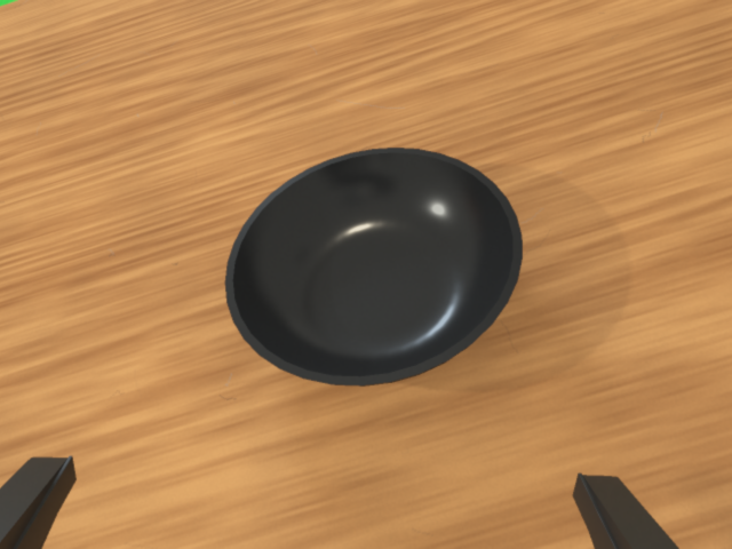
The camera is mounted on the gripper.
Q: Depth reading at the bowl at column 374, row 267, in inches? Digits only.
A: 9.3
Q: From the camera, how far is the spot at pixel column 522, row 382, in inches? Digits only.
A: 7.9
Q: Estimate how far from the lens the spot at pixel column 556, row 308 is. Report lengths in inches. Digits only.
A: 8.5
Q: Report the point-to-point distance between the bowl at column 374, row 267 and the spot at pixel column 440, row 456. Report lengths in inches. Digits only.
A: 3.0
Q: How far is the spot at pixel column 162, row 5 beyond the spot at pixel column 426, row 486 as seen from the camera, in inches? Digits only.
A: 8.8
